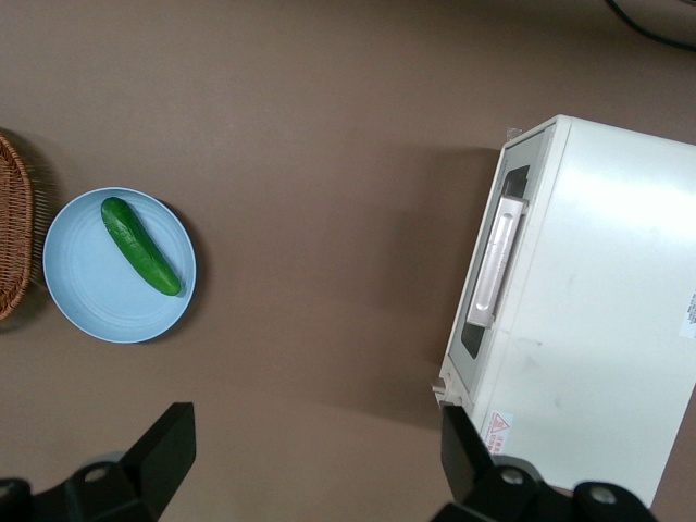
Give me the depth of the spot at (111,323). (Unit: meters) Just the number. 0.627
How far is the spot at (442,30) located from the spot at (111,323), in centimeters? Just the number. 64.0
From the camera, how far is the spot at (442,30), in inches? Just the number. 22.6
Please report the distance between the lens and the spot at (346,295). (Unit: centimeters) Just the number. 62.2
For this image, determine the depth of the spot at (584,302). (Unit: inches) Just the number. 15.8
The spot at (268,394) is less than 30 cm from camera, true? no
